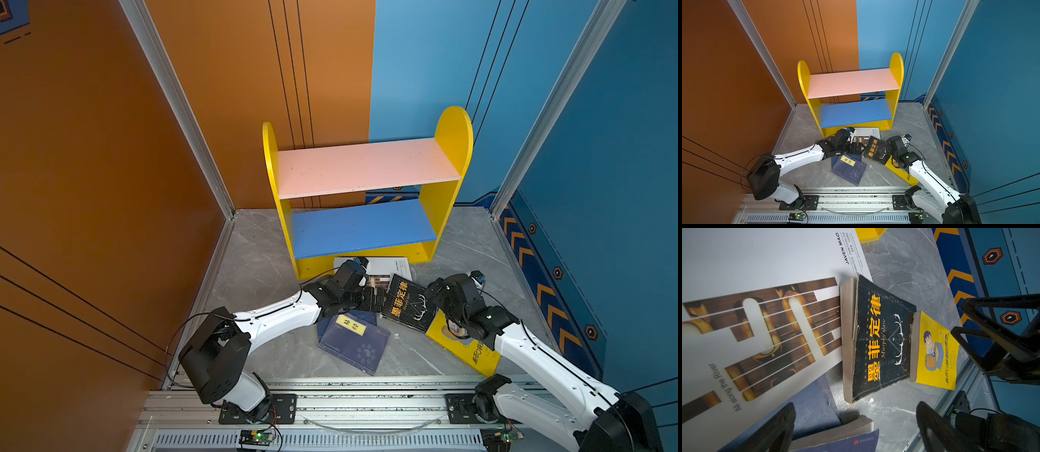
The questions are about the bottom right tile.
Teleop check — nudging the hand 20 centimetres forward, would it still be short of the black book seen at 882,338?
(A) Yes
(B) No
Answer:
(B)
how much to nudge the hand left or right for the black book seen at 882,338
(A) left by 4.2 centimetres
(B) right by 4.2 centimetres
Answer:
(B)
